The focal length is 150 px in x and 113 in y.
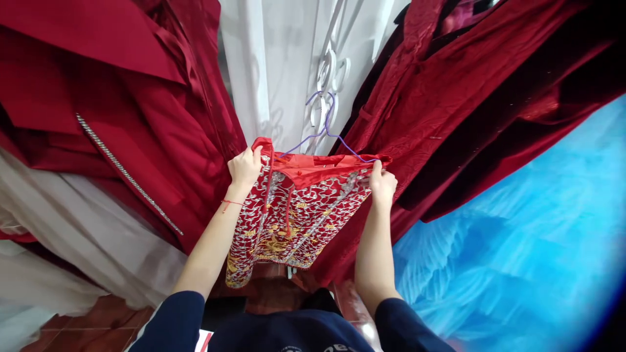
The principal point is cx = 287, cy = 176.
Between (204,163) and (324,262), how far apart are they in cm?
92.5

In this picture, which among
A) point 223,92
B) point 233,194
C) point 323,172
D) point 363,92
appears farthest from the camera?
point 363,92

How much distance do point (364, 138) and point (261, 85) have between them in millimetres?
429

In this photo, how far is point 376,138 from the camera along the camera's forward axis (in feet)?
1.45

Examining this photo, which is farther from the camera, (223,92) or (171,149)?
(223,92)

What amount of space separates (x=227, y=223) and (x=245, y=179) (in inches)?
4.80

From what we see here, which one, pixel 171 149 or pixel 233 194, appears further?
pixel 171 149

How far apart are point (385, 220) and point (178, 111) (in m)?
0.52

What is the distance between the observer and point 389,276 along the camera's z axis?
0.29 meters

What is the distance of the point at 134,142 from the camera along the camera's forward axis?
0.34 meters

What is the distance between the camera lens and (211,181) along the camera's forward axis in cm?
47.8

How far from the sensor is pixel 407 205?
452 mm

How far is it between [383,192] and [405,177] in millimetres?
132

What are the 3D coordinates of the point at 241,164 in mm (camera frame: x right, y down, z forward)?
(-94, -32, 312)

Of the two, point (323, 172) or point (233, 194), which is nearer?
point (233, 194)

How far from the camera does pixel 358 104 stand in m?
0.55

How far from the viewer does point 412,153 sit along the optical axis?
374mm

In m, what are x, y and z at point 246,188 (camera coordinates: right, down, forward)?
(-0.088, 0.034, 0.331)

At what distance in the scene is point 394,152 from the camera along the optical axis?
398mm

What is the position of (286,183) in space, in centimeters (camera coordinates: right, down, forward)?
(-0.2, 2.4, 39.1)

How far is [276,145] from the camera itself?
788 millimetres

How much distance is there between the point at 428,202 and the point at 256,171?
48.6cm

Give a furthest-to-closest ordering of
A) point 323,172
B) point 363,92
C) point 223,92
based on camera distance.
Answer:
point 363,92, point 223,92, point 323,172
